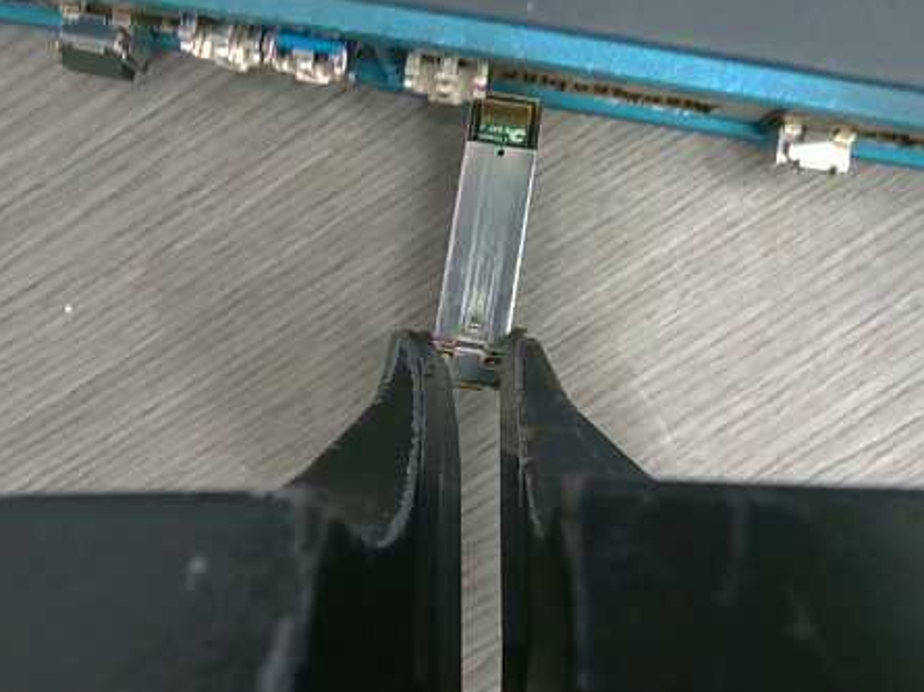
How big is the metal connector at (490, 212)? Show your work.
Actual size ≈ 5.4 cm
Edge pixels: (464, 384), (509, 97)
Size in the image = √((509 − 464)² + (384 − 97)²) = 291 px
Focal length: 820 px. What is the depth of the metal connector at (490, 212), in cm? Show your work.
Distance from the camera = focal length × actual size ÷ size in the image = 820 × 5.4 ÷ 291 = 15.2 cm
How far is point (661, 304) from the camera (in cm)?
16.9
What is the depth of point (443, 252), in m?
0.169
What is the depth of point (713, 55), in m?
0.128
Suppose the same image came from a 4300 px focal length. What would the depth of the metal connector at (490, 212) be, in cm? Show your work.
Distance from the camera = focal length × actual size ÷ size in the image = 4300 × 5.4 ÷ 291 = 79.8 cm
